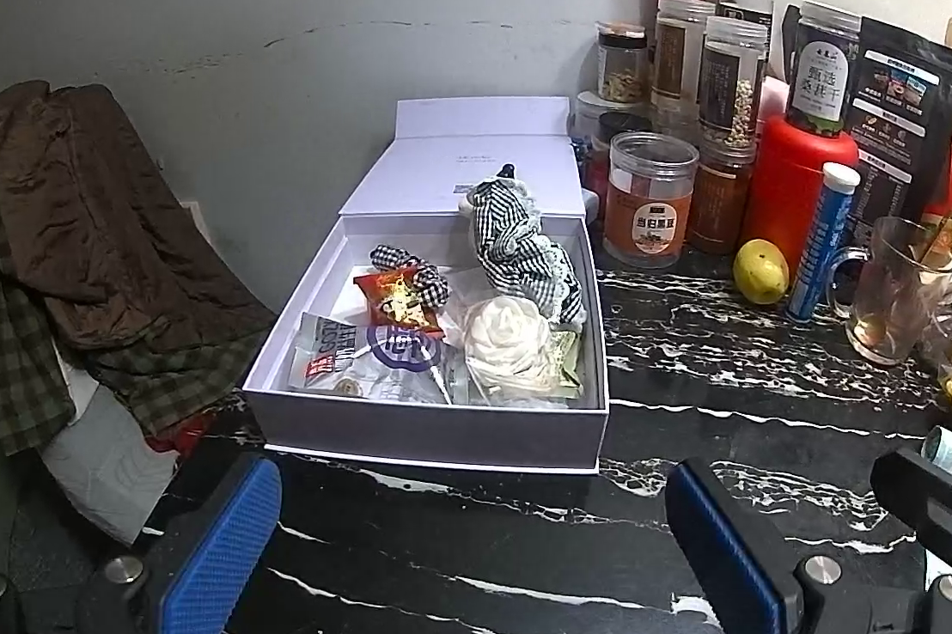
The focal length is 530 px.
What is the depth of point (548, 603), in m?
0.251
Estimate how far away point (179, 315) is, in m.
0.795
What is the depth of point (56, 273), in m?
0.574
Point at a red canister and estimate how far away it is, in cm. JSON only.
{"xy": [787, 179], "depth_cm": 40.2}
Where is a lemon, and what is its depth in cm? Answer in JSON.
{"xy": [759, 268], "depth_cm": 41.1}
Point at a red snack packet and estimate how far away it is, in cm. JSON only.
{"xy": [391, 295], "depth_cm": 39.8}
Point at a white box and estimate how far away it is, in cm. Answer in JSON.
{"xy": [448, 143], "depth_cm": 61.1}
